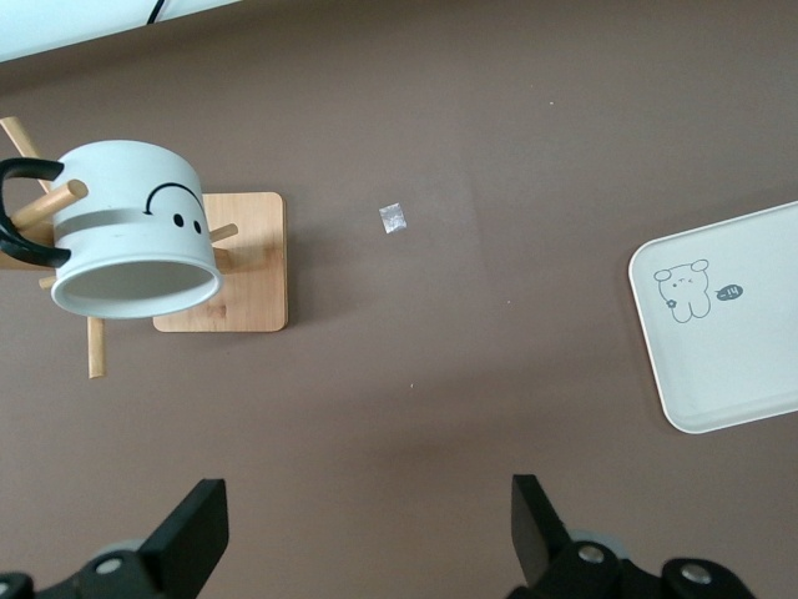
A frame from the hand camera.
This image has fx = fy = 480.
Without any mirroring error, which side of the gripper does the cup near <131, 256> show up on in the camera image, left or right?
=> left
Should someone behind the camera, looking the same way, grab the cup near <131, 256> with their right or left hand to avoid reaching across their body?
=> left
